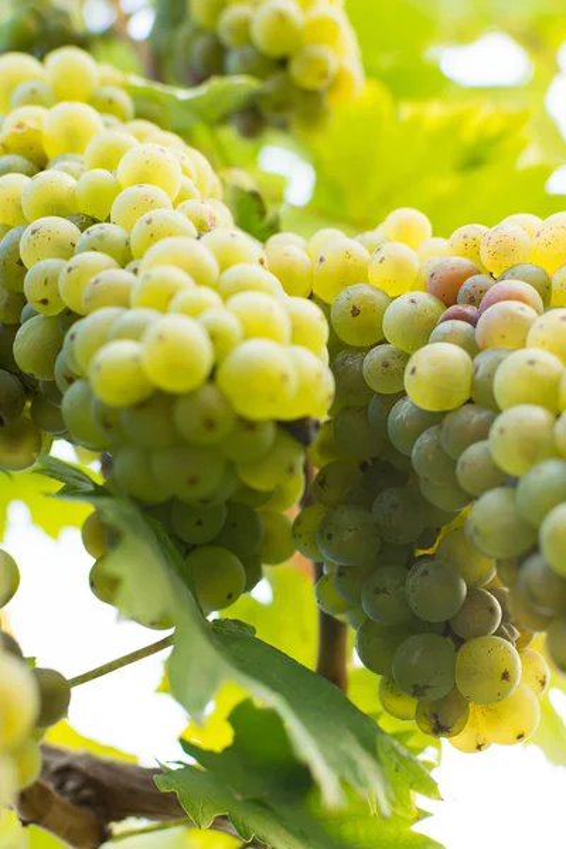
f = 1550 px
1. Width of the single grape located at (487, 670) please.
1.4 centimetres
2. How far is the single grape located at (487, 670) from where the picture was taken?
32.9 centimetres
3. What's the actual width across the vine stem located at (122, 662)?
0.2 centimetres
